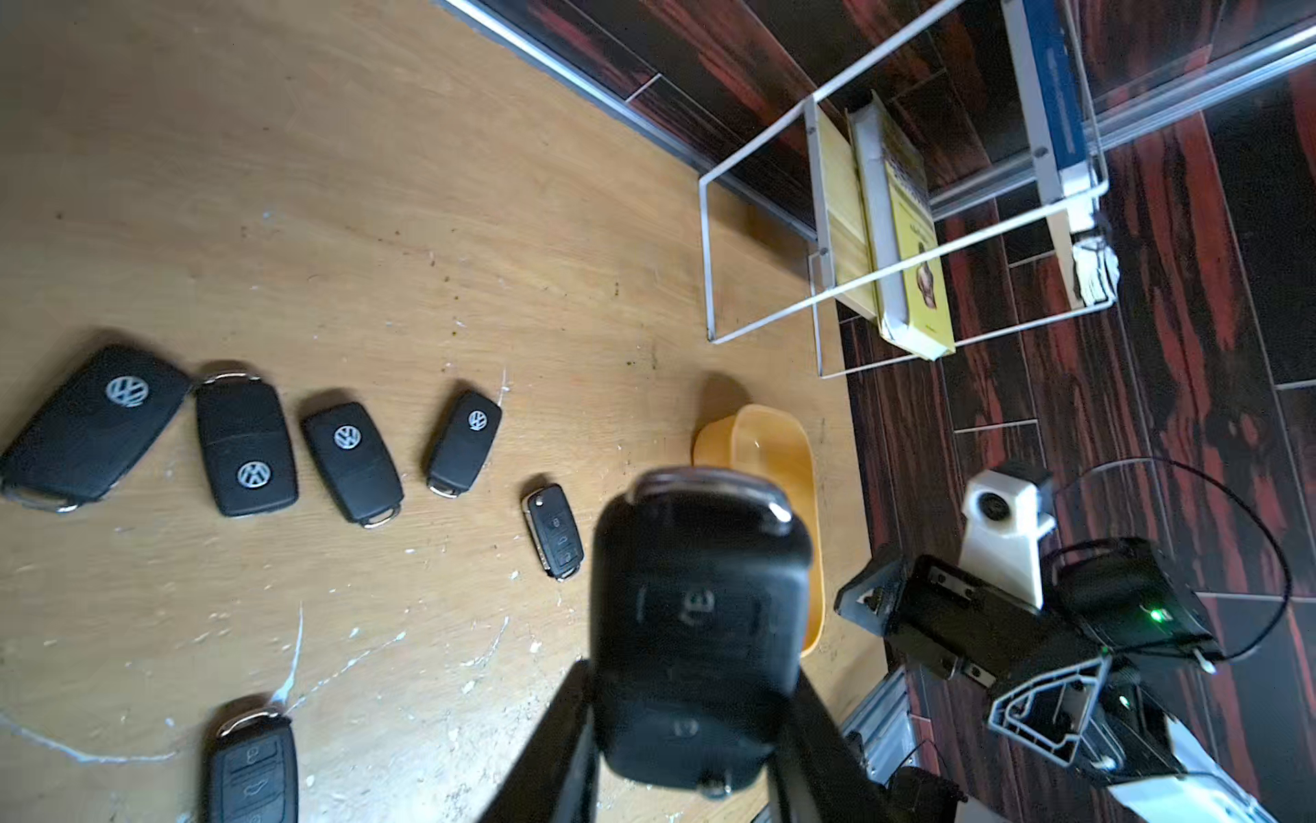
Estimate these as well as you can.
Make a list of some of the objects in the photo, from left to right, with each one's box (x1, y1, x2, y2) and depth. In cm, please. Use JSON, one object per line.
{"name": "yellow book", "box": [887, 163, 954, 354], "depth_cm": 54.6}
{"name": "blue book", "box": [1001, 0, 1089, 203], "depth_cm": 34.3}

